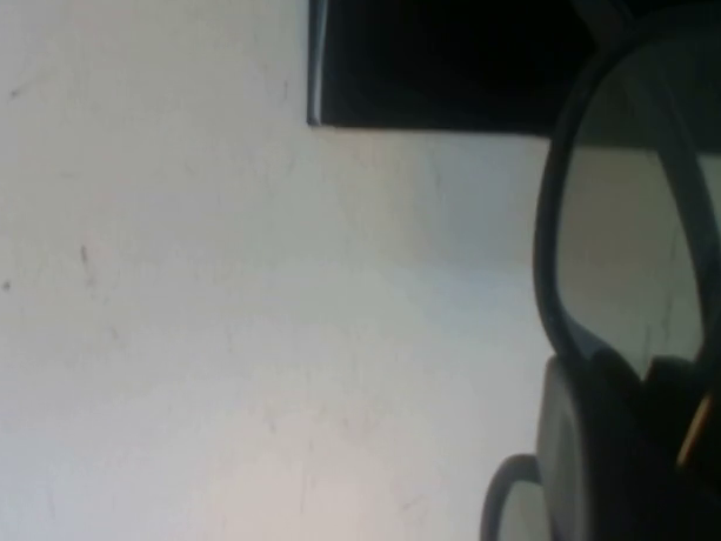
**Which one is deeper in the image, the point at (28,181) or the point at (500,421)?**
point at (500,421)

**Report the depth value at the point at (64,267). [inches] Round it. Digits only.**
9

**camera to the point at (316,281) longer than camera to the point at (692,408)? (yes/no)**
Yes.

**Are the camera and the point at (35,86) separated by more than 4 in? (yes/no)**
Yes.

